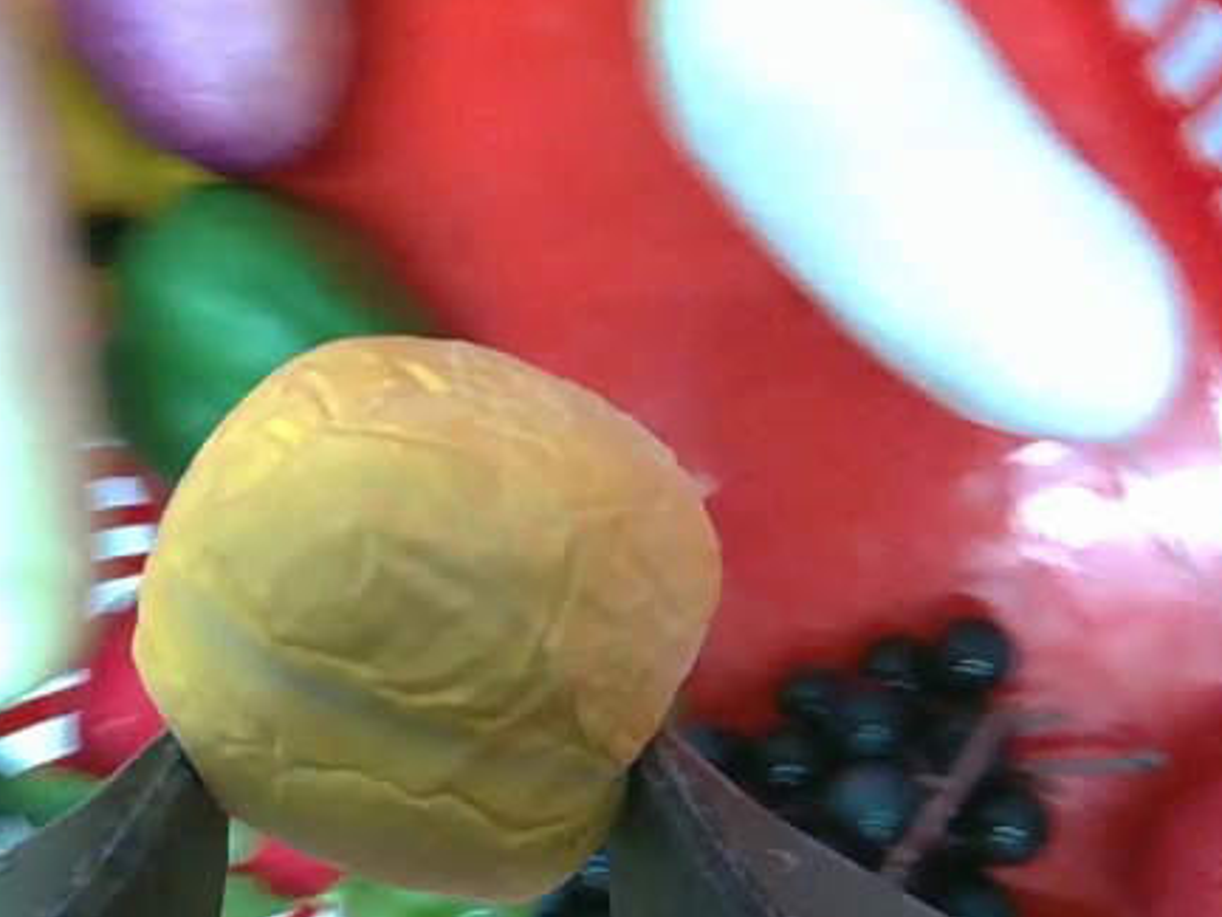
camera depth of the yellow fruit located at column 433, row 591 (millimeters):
107
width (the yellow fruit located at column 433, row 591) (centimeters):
5.2
